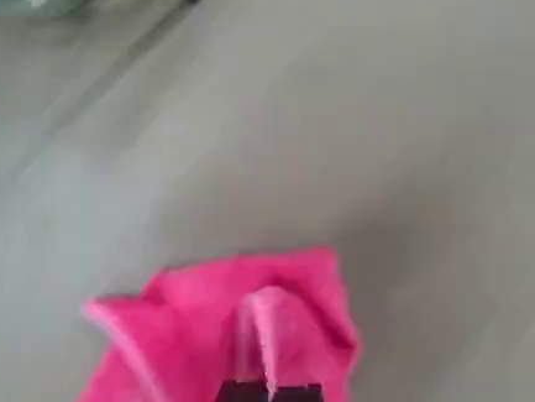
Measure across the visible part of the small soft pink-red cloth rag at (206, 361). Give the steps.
Physical size ≈ 12.1 cm
Edges: (87, 384), (356, 333)
Apparent size = √((356 − 87)² + (384 − 333)²) = 274 px
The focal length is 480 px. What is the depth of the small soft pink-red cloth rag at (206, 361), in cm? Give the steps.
Depth = focal length × physical size / apparent size = 480 × 12.1 / 274 = 21.2 cm
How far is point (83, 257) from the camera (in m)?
0.206
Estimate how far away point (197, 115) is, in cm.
20.6
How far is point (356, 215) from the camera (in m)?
0.223
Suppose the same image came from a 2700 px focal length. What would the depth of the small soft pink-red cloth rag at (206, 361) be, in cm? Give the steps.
Depth = focal length × physical size / apparent size = 2700 × 12.1 / 274 = 119.2 cm
